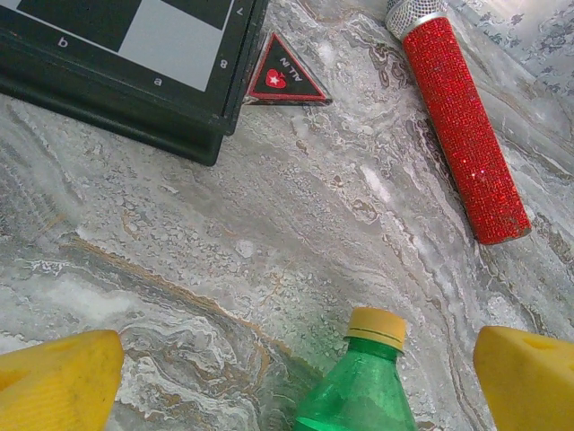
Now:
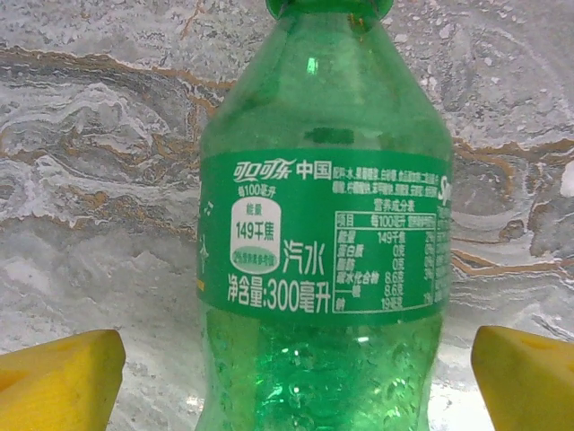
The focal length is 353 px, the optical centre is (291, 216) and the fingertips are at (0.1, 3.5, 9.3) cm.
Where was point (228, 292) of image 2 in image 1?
out of view
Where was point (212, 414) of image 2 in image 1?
out of view
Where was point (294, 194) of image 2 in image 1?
out of view
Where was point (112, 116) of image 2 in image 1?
[204, 341]
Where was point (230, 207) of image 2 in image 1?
out of view
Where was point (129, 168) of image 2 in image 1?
[202, 381]
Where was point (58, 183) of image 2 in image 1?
[149, 380]
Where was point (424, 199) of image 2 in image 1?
out of view
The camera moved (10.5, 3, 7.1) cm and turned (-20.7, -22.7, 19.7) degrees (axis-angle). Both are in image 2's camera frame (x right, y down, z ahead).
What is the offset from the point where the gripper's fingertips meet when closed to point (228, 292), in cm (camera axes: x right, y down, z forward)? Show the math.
Match in image 1: out of view, so can't triangulate
Depth ≈ 7.9 cm
Right of the camera = (x − centre x) × depth ÷ focal length = (228 − 291) × 7.9 ÷ 353 = -1.4 cm
Down from the camera = (y − centre y) × depth ÷ focal length = (292 − 216) × 7.9 ÷ 353 = 1.7 cm
From the fingertips = (right, down, depth) − fingertips = (-1.4, 1.7, 7.9) − (0.1, 3.5, 9.3) = (-1.5, -1.8, -1.4) cm
Would closing now pinch that exact spot? no
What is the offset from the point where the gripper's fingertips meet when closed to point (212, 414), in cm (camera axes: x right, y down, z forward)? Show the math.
Match in image 1: out of view, so can't triangulate
Depth ≈ 8.8 cm
Right of the camera = (x − centre x) × depth ÷ focal length = (212 − 291) × 8.8 ÷ 353 = -2.0 cm
Down from the camera = (y − centre y) × depth ÷ focal length = (414 − 216) × 8.8 ÷ 353 = 4.9 cm
From the fingertips = (right, down, depth) − fingertips = (-2.0, 4.9, 8.8) − (0.1, 3.5, 9.3) = (-2.1, 1.4, -0.5) cm
Would closing now pinch that exact spot? maybe
